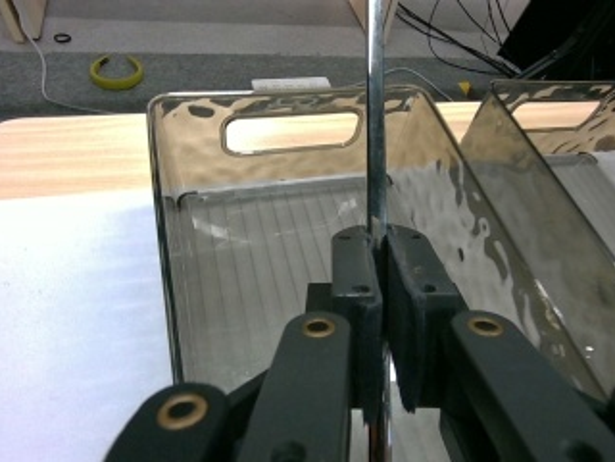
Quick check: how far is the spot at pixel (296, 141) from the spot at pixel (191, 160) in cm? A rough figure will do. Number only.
6
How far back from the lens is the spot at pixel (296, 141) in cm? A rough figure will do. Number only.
26
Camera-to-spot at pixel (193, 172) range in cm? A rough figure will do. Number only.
26
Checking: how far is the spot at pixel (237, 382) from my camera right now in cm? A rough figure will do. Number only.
21
